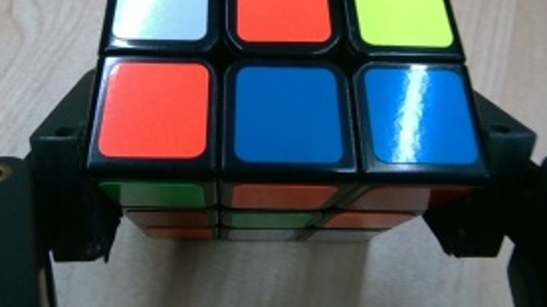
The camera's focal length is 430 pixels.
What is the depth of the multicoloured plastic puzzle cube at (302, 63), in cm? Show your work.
Real size ~ 5.8 cm
Endpoints: (100, 63), (462, 63)
Apparent size = 462 - 100 = 362 px
Depth = focal length * real size / apparent size = 430 * 5.8 / 362 = 6.9 cm
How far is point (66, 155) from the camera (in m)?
0.07
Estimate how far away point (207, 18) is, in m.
0.07
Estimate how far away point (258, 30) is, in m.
0.07
